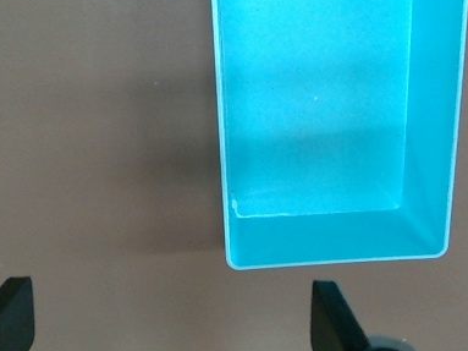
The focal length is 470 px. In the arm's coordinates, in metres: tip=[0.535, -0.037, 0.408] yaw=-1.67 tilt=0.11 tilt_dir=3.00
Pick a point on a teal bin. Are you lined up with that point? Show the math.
Teal bin: pixel (340, 48)
Where the gripper would land: (196, 92)
Offset right in the picture: about 0.168 m
Offset up in the picture: about 0.050 m
Picture right, in the arm's axes = (cos(yaw), sin(yaw)) = (cos(-1.67), sin(-1.67)) = (-0.099, -0.995)
Picture up, in the arm's axes = (-sin(yaw), cos(yaw)) = (0.995, -0.099)
Move = offset right * picture right + offset up * picture up = 0.168 * (-0.099, -0.995) + 0.050 * (0.995, -0.099) = (0.033, -0.172) m
New position = tip + move = (0.535, -0.037) + (0.033, -0.172) = (0.568, -0.209) m
Distance to move = sqrt(0.033^2 + (-0.172)^2) = 0.175 m
Lined up (within 0.02 m)? 0.175 >= 0.02, so no
